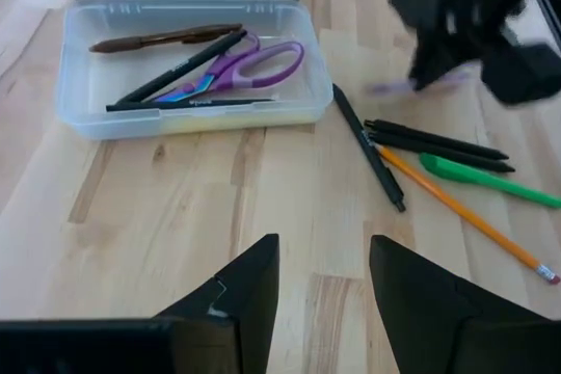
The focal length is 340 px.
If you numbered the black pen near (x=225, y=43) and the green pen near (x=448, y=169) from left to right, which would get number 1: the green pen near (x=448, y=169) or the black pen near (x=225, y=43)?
the black pen
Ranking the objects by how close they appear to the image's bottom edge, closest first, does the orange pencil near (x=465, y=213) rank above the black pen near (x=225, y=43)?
yes
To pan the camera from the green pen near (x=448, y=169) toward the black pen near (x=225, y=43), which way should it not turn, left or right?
right
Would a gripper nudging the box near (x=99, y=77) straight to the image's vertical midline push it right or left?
right
